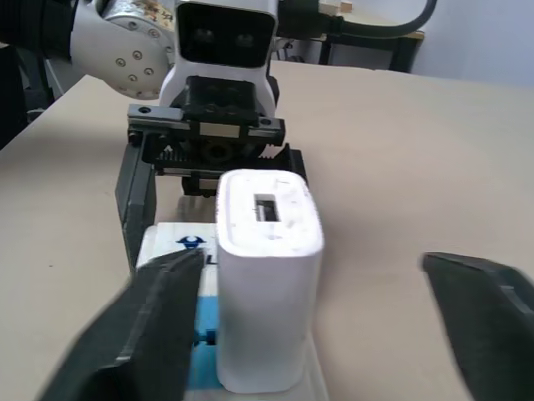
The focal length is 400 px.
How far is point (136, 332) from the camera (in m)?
0.06
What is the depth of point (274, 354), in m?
0.11
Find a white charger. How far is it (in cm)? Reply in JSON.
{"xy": [268, 285], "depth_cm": 9.5}
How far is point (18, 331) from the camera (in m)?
0.15
